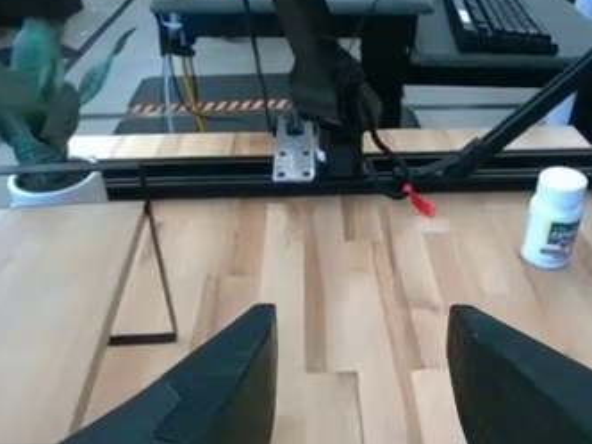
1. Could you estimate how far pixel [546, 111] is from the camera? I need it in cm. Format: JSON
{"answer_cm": 64.0}
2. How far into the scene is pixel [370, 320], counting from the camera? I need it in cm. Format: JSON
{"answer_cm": 52.8}
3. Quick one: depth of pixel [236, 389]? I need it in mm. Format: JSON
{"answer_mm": 72}
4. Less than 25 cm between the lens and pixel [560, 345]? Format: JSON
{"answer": false}
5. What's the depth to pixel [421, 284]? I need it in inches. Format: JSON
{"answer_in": 22.4}
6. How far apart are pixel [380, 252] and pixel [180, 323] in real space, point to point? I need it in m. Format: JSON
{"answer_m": 0.219}
